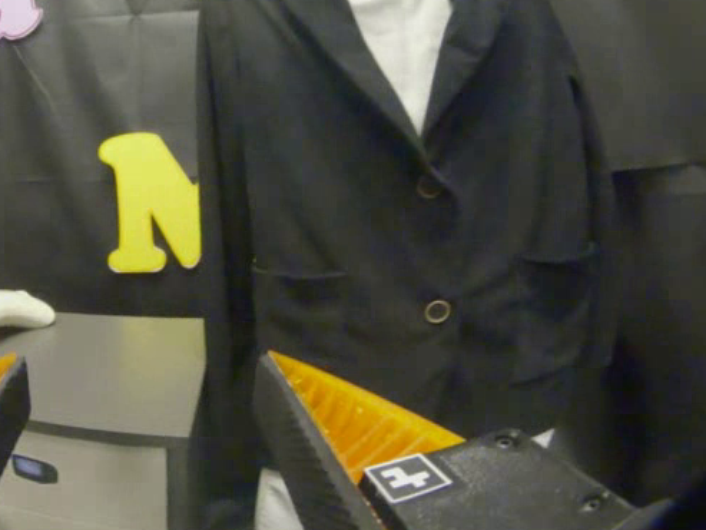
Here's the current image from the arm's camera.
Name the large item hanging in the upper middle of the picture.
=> It is a dark jacket with a white garment showing at its neckline.
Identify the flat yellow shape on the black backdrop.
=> It is a yellow letter N, partly hidden on its right side.
Do you think the jacket at (385, 231) or the point at (318, 406) is closer to the camera? Return JSON.
=> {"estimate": "point at (318, 406)"}
is the point at (5, 302) closer than 95 centimetres to the camera
Return JSON.
=> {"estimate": true}
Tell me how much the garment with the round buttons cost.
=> I can't tell from the photo how much it cost.
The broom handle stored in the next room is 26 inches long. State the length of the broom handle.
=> The broom handle is 26 inches long.
